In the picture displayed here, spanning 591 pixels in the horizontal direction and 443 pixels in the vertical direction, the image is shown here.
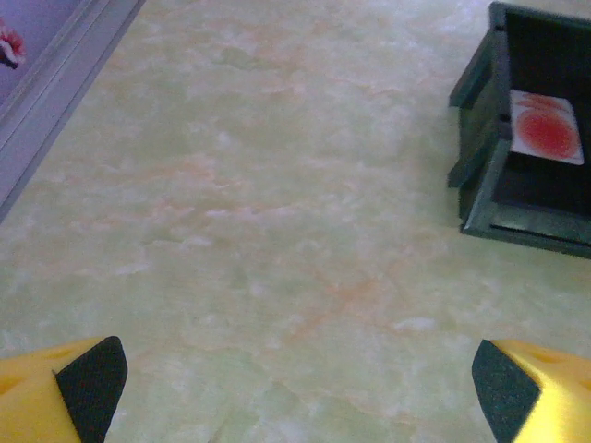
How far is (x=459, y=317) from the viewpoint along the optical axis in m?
0.245

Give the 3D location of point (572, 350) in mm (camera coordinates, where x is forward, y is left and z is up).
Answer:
(239, -185, -86)

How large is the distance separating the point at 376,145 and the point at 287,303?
155 mm

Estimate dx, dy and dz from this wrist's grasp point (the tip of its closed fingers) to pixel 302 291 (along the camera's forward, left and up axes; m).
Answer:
(0.152, -0.004, -0.018)

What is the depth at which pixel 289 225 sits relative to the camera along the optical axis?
269 mm

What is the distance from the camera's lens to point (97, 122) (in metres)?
0.302

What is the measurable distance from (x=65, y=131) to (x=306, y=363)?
0.265 metres

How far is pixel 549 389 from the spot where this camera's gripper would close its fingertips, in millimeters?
54

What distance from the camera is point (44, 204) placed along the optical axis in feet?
0.871

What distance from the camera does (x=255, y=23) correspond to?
1.220ft

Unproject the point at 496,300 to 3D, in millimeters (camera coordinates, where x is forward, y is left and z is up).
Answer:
(252, -140, -55)

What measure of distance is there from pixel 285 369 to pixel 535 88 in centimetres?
32.2

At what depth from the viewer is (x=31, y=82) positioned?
0.351m

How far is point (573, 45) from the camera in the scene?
0.287m

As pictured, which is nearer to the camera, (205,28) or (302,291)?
(302,291)

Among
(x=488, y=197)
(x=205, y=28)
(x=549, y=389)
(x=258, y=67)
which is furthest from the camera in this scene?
(x=205, y=28)

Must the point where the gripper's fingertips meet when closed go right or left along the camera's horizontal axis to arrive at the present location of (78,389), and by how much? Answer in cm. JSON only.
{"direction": "left", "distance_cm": 4.6}

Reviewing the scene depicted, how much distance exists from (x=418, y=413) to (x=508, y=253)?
0.443 feet

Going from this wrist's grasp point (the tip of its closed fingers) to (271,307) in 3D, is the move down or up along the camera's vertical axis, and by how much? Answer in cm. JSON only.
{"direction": "down", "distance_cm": 2.8}

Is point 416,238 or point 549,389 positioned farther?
point 416,238

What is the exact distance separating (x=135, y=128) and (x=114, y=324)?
0.529 feet

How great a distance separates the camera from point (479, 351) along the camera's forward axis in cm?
9.2

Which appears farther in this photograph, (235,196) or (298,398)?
(235,196)

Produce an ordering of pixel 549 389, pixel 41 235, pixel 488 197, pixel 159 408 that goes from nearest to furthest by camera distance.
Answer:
pixel 549 389, pixel 159 408, pixel 488 197, pixel 41 235

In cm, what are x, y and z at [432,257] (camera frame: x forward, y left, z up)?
(26.4, -10.0, -2.7)

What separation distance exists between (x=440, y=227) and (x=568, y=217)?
80 millimetres

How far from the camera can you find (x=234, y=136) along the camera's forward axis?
11.96 inches
